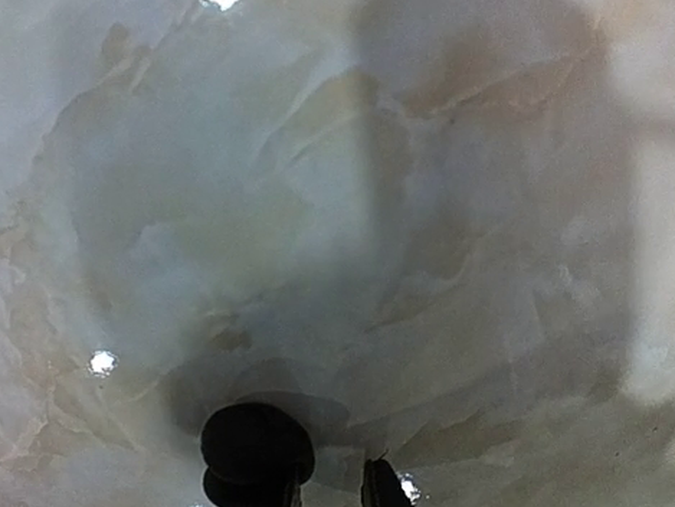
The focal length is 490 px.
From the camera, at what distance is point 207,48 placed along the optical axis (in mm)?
67

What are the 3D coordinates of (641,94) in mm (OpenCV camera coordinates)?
(50, -25, 67)

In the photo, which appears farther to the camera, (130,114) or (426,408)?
(426,408)

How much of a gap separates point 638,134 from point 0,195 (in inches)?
4.49

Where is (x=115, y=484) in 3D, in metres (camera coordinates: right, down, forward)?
(-0.056, 0.060, 0.107)

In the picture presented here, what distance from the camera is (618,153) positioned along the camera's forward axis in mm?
71

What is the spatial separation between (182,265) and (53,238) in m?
0.026

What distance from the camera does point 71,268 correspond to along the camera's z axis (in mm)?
82

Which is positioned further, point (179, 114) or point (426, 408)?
point (426, 408)

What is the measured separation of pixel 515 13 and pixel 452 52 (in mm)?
12

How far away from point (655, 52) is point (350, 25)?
0.050 m

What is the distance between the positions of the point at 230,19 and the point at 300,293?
45 mm

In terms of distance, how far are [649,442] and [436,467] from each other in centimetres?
5.5

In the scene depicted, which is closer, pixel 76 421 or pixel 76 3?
pixel 76 3

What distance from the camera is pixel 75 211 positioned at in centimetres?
7.7

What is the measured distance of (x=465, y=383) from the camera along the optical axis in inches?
3.56

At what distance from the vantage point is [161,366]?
0.296ft

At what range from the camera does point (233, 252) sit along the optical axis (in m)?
0.080

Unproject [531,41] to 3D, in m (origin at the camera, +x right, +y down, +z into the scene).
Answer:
(0.029, -0.031, 0.065)

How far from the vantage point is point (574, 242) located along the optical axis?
3.07 inches

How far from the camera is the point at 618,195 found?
0.074 metres
